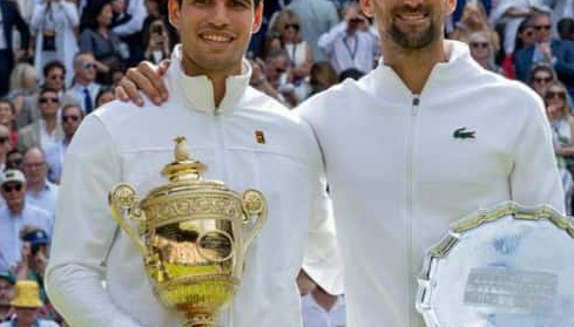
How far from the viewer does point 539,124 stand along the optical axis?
800 cm

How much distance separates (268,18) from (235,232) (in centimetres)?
1510

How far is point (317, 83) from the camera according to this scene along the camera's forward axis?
20.1 m

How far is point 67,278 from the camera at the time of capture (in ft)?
25.0

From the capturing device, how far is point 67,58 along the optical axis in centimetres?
2136

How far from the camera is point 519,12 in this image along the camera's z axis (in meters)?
22.3

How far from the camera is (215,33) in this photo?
772cm

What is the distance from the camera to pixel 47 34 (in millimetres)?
21467

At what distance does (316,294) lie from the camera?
15.7m

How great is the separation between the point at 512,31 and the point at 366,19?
5.61ft

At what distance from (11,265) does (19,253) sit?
7.6 inches

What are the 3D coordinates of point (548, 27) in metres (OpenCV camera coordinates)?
(2.39, -1.24, 21.46)

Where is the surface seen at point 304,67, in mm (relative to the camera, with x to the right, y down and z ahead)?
(156, -851, 20809)

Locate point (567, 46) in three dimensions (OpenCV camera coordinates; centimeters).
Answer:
(258, -108, 2158)

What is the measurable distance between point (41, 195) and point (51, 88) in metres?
2.15

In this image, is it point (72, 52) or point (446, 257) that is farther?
point (72, 52)

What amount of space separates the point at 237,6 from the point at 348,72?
1218 centimetres

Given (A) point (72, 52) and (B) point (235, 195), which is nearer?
(B) point (235, 195)

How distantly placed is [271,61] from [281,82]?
250mm

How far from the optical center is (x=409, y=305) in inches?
313
